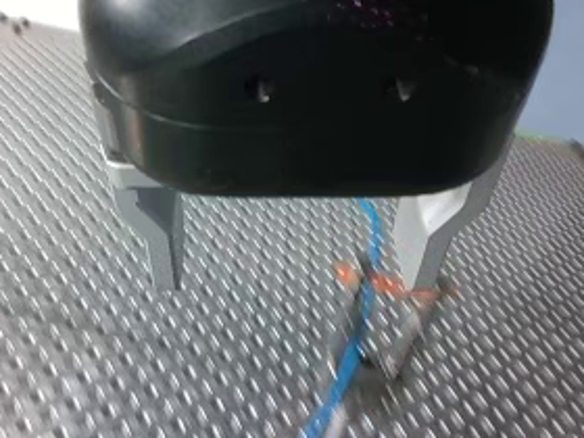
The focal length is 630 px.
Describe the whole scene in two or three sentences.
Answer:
The view looks past a black gripper body with two grey fingers, spread apart, toward a silvery surface covered in a regular raised pattern. A blue strand runs along the surface and crosses a blurry orange strip near the right finger. A plain bluish-grey area shows in the upper right corner.
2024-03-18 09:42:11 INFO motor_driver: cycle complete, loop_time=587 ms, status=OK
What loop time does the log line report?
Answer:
The log line reports a loop time of 587 ms.
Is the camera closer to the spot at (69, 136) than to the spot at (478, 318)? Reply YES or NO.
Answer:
NO
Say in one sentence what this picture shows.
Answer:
A black gripper with two grey fingers is over a textured metallic surface, with a blue cable-like strand and a blurry orange strip near its right finger.
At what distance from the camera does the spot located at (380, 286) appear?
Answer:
50.9 cm
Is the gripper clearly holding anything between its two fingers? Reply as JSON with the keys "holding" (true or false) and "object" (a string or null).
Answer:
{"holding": false, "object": null}
